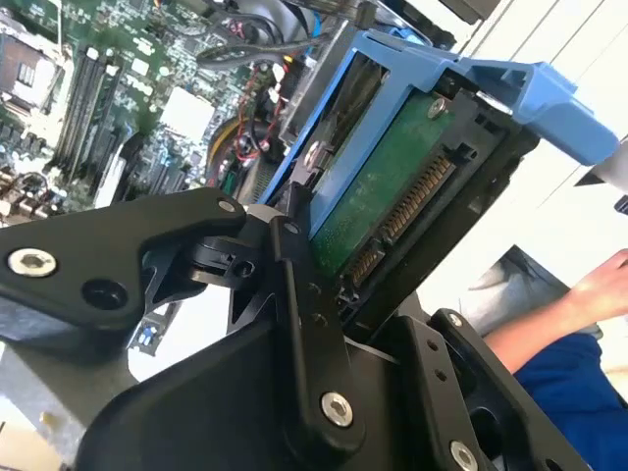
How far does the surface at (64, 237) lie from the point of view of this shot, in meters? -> It's about 0.071 m away.
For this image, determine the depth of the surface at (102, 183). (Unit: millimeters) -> Its depth is about 381 mm.
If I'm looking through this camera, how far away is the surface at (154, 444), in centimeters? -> About 5.4 cm from the camera.
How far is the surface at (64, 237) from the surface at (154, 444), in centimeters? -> Roughly 4.1 cm.
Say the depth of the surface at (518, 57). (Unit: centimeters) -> The surface at (518, 57) sits about 40.9 cm away.
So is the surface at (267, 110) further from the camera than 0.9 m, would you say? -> no
